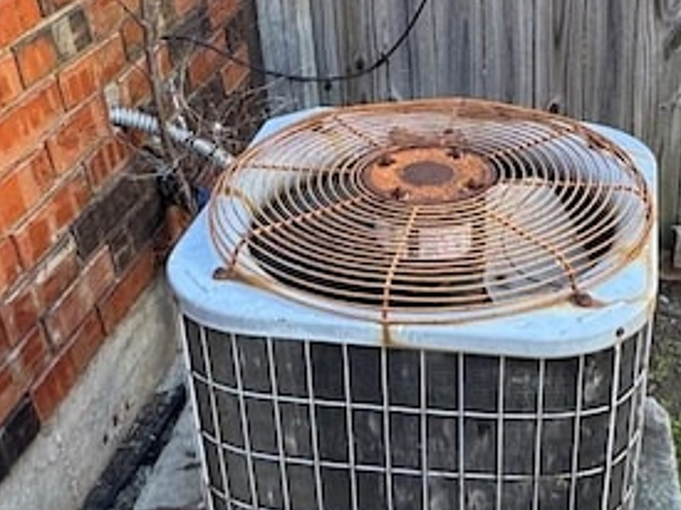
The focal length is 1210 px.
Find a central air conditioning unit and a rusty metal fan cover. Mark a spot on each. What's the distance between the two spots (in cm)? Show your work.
Central air conditioning unit: at (422, 389), depth: about 141.2 cm
Rusty metal fan cover: at (432, 209), depth: about 154.6 cm
Gap in the image plane: about 22.0 cm
Depth gap = 154.6 - 141.2 = 13.4 cm
Total distance = sqrt(gap in the image plane^2 + depth gap^2) = sqrt(22.0^2 + 13.4^2) = 25.8 cm
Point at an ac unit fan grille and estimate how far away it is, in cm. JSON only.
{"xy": [422, 503], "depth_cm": 149.0}
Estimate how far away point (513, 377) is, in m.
1.387
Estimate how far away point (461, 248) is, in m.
1.470
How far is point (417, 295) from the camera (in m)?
1.414
